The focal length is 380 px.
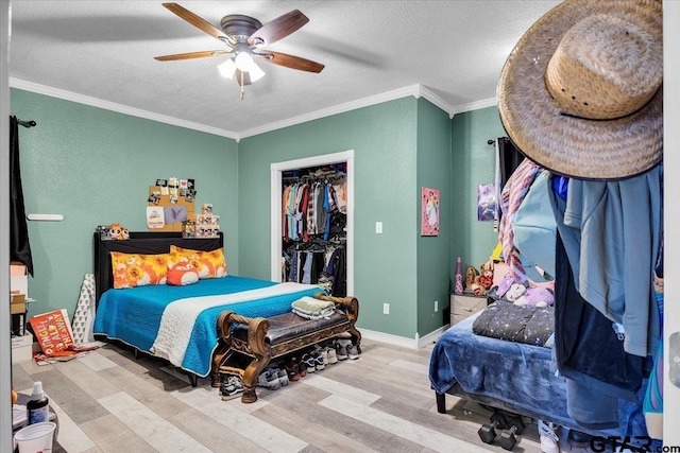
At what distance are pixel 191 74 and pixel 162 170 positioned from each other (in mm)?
1590

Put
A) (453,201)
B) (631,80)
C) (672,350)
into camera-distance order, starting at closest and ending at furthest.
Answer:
1. (672,350)
2. (631,80)
3. (453,201)

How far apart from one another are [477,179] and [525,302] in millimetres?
1682

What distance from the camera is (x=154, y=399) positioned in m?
2.62

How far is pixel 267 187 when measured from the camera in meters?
4.99

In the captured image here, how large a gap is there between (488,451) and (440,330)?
2.16 m

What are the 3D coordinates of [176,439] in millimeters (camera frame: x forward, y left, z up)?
(2125, 913, -1196)

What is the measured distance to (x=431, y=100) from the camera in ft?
12.8

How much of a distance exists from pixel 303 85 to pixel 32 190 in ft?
8.99

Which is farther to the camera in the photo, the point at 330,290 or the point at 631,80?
the point at 330,290

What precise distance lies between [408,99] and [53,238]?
3.73 metres

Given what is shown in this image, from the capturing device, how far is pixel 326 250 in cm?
511

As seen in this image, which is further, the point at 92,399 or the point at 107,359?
the point at 107,359

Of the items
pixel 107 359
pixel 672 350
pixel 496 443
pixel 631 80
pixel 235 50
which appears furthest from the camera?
pixel 107 359

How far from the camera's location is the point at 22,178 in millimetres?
3510

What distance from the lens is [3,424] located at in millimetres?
600

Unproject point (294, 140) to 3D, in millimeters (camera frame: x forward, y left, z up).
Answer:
(4676, 556, 1060)

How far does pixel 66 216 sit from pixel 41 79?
129cm

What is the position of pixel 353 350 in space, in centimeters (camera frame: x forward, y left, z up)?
(346, -12, -113)

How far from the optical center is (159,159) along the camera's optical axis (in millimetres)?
4531

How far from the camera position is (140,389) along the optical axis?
277 centimetres

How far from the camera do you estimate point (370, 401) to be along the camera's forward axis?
8.43 ft

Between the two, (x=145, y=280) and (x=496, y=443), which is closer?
(x=496, y=443)
